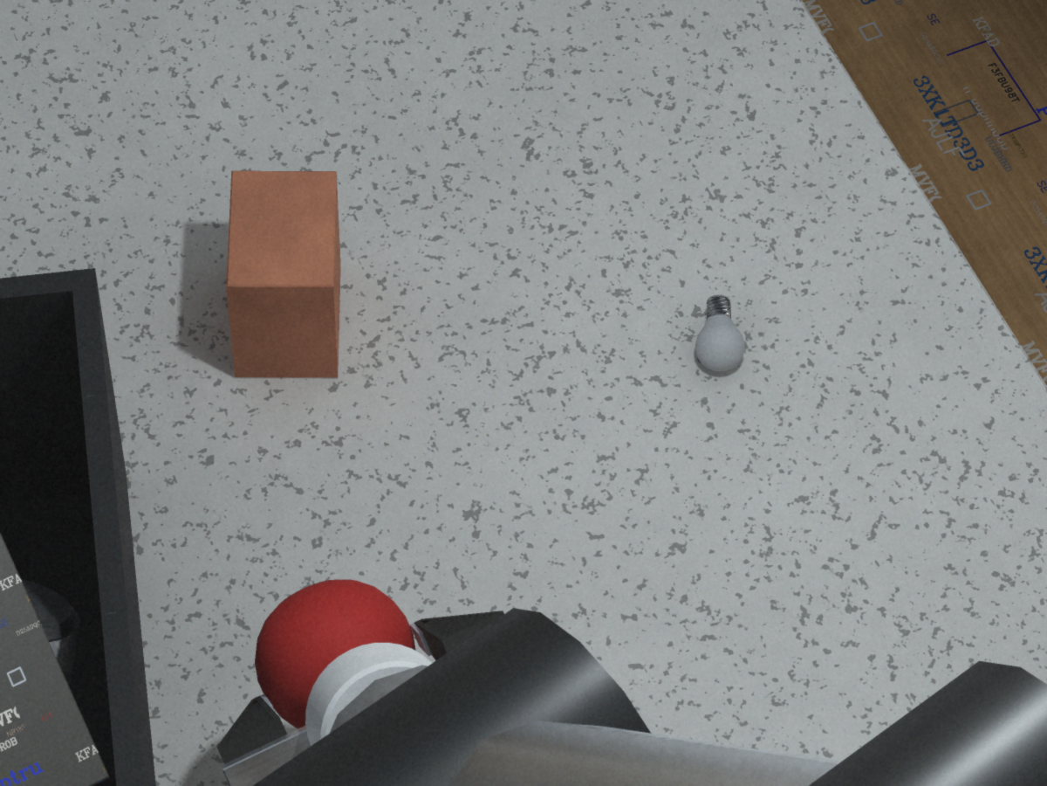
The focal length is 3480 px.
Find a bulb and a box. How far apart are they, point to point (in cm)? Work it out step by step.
Bulb: pixel (719, 337), depth ≈ 165.5 cm
Box: pixel (283, 273), depth ≈ 160.3 cm
Offset across the image ≈ 20.6 cm
Depth offset = 165.5 − 160.3 = 5.2 cm
Straight-line distance = √(offset across the image² + depth offset²) = √(20.6² + 5.2²) = 21.2 cm
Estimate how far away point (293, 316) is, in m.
1.621
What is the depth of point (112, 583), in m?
1.410
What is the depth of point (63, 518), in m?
1.619
